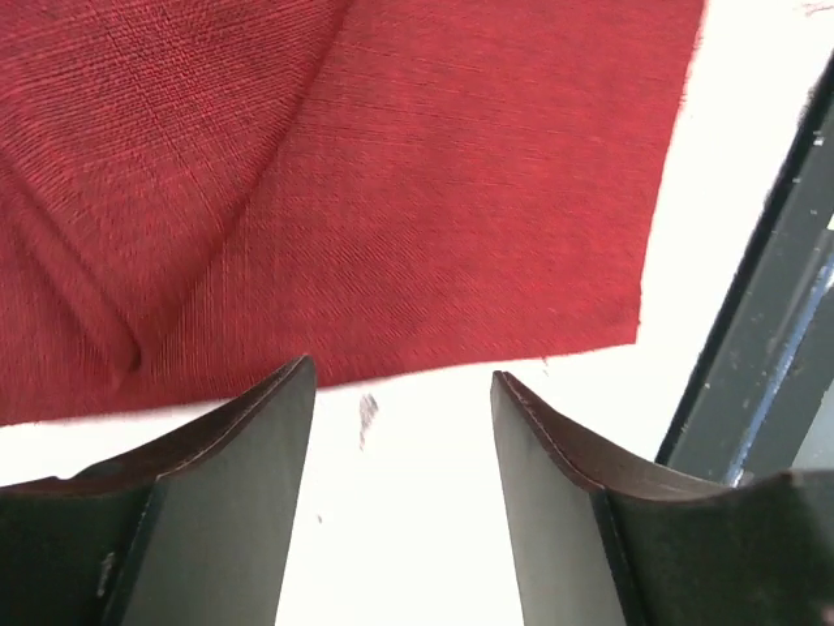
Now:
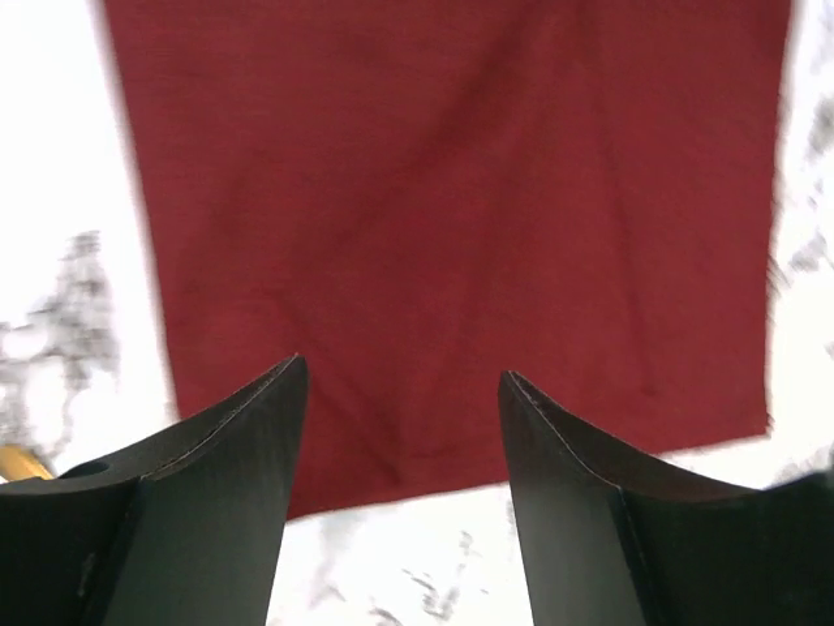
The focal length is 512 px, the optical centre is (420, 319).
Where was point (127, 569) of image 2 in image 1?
on the gripper
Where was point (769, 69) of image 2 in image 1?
out of view
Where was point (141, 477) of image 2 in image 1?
on the gripper
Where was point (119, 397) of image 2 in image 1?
out of view
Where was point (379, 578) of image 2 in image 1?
hidden
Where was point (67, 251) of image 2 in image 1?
out of view
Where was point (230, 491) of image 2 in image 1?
on the gripper
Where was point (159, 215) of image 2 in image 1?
out of view
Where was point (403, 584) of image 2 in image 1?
hidden
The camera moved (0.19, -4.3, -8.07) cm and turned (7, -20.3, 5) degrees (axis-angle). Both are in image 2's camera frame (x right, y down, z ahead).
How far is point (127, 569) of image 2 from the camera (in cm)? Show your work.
Same point in image 1: it moves with the camera, so can't triangulate
Estimated depth ≈ 6.2 cm
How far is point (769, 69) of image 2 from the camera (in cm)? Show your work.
Same point in image 1: out of view, so can't triangulate
Estimated depth ≈ 23.6 cm
